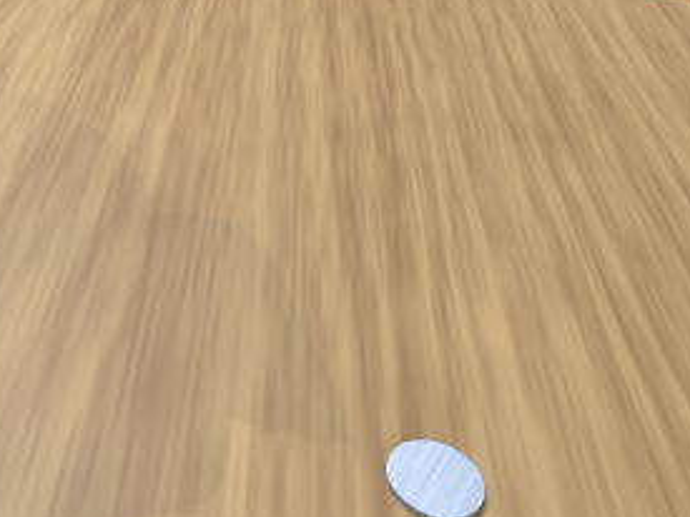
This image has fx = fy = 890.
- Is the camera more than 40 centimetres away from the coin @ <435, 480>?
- no
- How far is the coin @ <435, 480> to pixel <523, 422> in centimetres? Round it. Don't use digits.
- four centimetres
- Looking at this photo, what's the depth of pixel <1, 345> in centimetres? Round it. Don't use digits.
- twenty-one centimetres
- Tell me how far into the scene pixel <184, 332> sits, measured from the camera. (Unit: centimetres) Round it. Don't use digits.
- twenty-four centimetres
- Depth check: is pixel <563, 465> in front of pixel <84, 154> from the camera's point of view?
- yes
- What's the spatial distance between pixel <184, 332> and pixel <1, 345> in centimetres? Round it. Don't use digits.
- five centimetres
